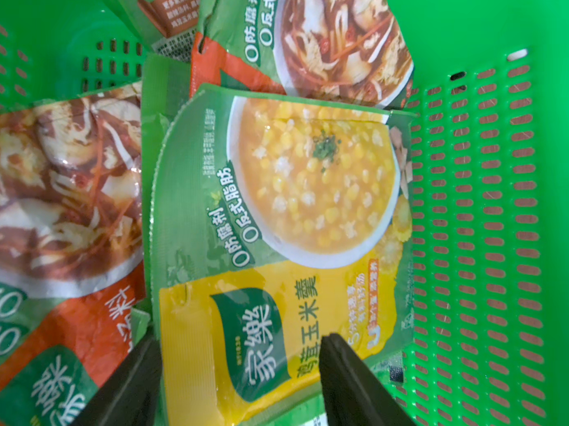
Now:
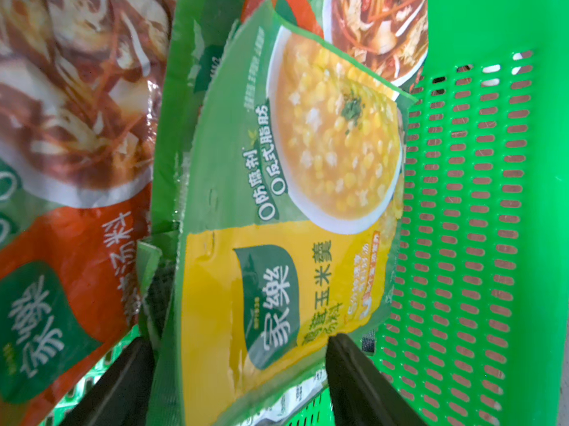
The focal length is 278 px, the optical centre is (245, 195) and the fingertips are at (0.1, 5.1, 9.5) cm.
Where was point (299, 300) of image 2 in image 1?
[283, 336]
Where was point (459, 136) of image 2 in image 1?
[462, 149]
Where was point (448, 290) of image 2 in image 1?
[472, 301]
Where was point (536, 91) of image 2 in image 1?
[536, 94]
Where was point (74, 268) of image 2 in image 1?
[86, 342]
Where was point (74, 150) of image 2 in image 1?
[70, 253]
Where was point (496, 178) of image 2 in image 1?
[507, 190]
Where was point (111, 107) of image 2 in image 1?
[105, 200]
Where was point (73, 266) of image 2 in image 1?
[85, 342]
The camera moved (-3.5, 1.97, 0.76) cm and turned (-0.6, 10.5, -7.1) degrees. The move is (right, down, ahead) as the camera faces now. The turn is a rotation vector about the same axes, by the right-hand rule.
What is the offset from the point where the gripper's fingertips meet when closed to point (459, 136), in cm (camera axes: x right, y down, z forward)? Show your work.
In image 1: (462, 149)
Lens distortion: small
Corrected for the turn = (462, 149) rotated by (0.6, -10.5, 7.1) degrees = (393, 173)
Disparity in x = 393 - 459 = -66 px
Pixels from centre = 393 - 245 = 148 px
Depth = (focal length * move right - pixels from centre * move ahead) / disparity = (278 * (-3.5) - 148 * 0.76) / (-66) = (-973 - 112.48) / (-66) = -1085.48 / (-66) = 16.4 cm
Right of the camera ~ 12.7 cm
Down from the camera ~ -3.3 cm
Offset = (right, down, depth) - fingertips = (12.7, -3.3, 16.4) - (0.1, 5.1, 9.5) = (12.6, -8.4, 6.9) cm
Between the fingers? no
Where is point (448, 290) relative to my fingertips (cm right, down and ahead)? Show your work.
In image 1: (472, 301)
Lens distortion: small
Corrected for the turn = (472, 301) rotated by (0.6, -10.5, 7.1) degrees = (385, 307)
Disparity in x = 385 - 448 = -63 px
Pixels from centre = 385 - 245 = 140 px
Depth = (focal length * move right - pixels from centre * move ahead) / disparity = (278 * (-3.5) - 140 * 0.76) / (-63) = (-973 - 106.4) / (-63) = -1079.4 / (-63) = 17.1 cm
Right of the camera ~ 12.6 cm
Down from the camera ~ 5.5 cm
Offset = (right, down, depth) - fingertips = (12.6, 5.5, 17.1) - (0.1, 5.1, 9.5) = (12.5, 0.4, 7.6) cm
Between the fingers? no
